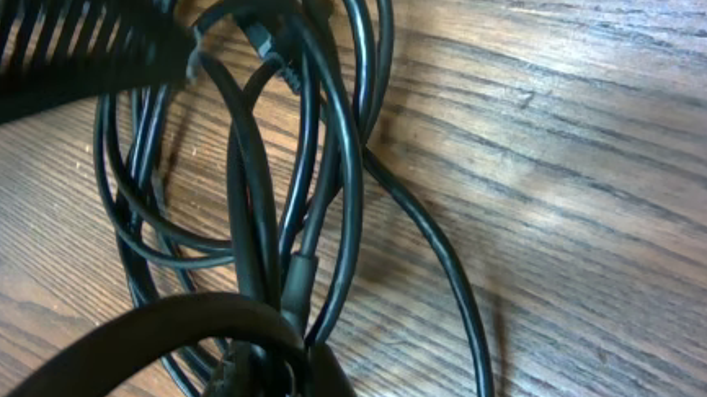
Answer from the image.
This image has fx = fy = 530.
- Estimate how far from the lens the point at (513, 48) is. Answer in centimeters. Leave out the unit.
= 14.3
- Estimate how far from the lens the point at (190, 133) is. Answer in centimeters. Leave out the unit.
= 19.7
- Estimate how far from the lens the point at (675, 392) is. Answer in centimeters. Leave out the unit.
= 13.7
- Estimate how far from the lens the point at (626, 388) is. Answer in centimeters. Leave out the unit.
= 14.1
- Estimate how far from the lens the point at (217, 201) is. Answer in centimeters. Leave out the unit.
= 19.4
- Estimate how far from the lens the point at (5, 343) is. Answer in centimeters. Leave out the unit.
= 27.4
